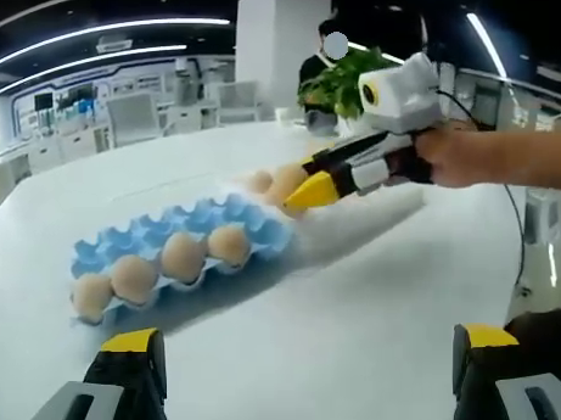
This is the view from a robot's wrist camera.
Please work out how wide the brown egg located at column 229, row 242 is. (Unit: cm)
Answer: About 3.8 cm.
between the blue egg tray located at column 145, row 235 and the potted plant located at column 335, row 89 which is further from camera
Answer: It's the potted plant.
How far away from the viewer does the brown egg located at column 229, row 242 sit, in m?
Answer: 0.224 m from the camera.
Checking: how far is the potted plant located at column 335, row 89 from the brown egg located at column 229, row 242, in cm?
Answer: approx 73.0 cm
